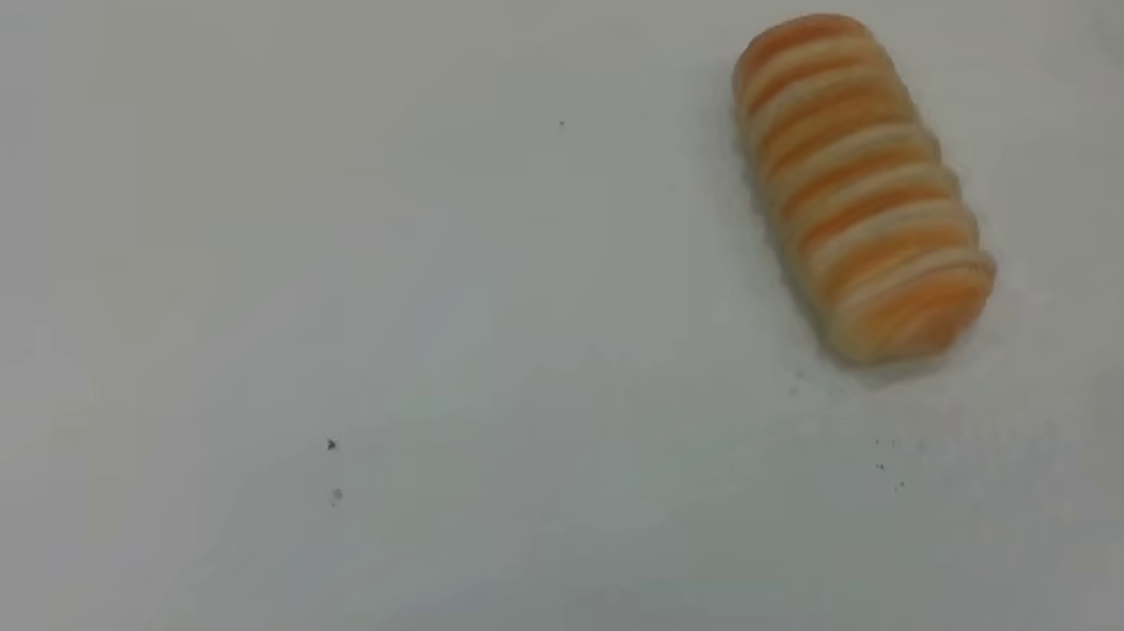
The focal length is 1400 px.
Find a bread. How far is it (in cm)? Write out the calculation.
Location: (863, 187)
Edge pixels: (778, 24), (932, 357)
Apparent size = sqrt((932 - 778)^2 + (357 - 24)^2) = 367 px
Actual size ≈ 13.3 cm
Depth = focal length * actual size / apparent size = 1400 * 13.3 / 367 = 50.7 cm
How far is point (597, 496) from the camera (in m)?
0.490
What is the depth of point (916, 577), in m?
0.468
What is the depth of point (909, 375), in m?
0.501
